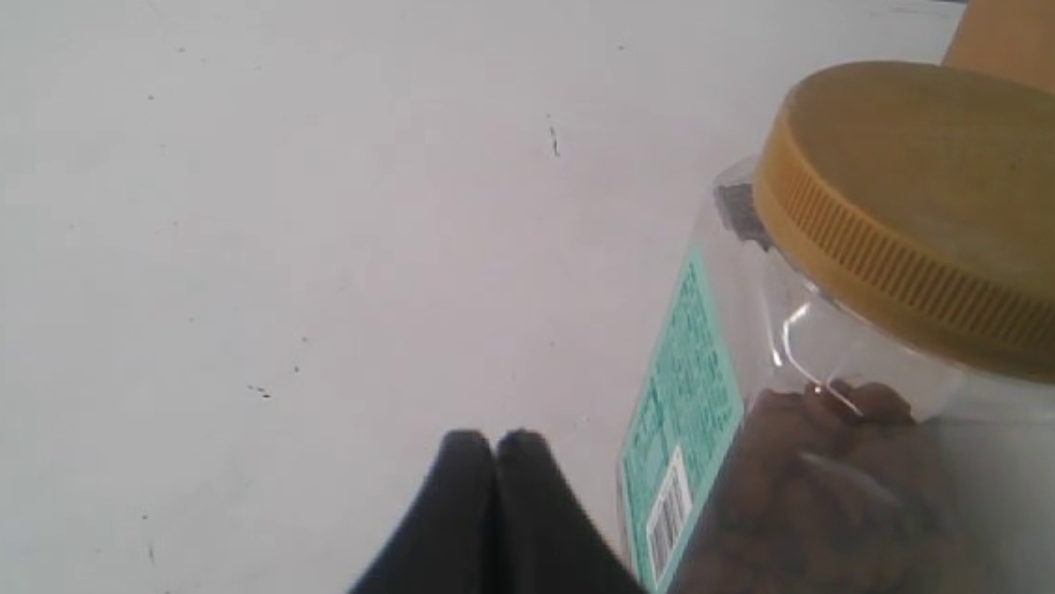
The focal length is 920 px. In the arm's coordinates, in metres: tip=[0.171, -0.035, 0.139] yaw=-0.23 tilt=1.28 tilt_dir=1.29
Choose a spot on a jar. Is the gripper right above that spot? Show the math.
Jar: at (842, 409)
Spot straight below the gripper: below the image
Gap right in the image ~ 0.074 m
Gap up in the image ~ 0.050 m
Image right, in the arm's axes = (cos(yaw), sin(yaw)) = (cos(-0.23), sin(-0.23)) = (0.974, -0.228)
Image up, in the arm's axes = (-sin(yaw), cos(yaw)) = (0.228, 0.974)
Move = gap right * image right + gap up * image up = 0.074 * (0.974, -0.228) + 0.050 * (0.228, 0.974) = (0.083, 0.032) m
Target = tip + move = (0.171, -0.035) + (0.083, 0.032) = (0.254, -0.003) m
Distance to move = sqrt(0.083**2 + 0.032**2) = 0.089 m
Lined up (within 0.02 m)? 0.089 >= 0.02, so no
